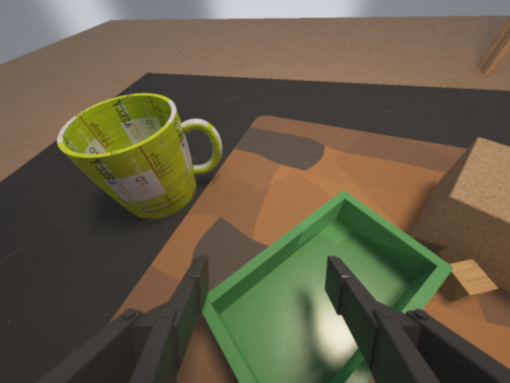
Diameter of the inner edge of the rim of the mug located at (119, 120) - 9 cm
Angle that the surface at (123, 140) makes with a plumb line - 4 degrees
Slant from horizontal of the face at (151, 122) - 87 degrees
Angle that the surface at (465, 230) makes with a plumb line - 0 degrees
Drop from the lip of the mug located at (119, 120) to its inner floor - 9 cm
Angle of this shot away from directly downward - 40 degrees
